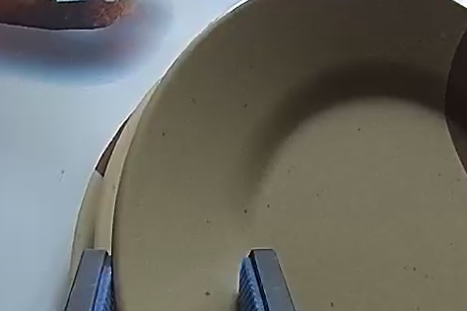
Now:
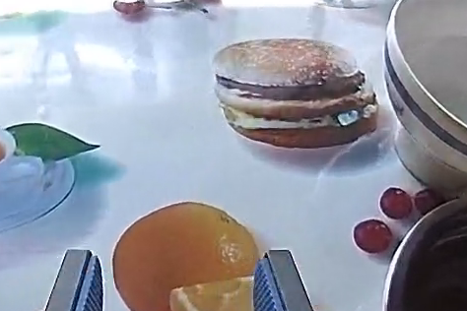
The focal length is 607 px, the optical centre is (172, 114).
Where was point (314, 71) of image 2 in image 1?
out of view
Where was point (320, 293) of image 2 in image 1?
out of view
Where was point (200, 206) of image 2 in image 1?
out of view
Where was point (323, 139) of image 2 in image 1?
out of view
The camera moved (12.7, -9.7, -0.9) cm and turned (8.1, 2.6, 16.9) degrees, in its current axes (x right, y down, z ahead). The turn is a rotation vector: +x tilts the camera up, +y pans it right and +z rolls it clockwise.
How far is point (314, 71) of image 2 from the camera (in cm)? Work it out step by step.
In image 1: out of view, so can't triangulate
Estimated depth: about 34.7 cm
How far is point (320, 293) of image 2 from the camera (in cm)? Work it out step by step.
In image 1: out of view, so can't triangulate
Estimated depth: about 25.5 cm
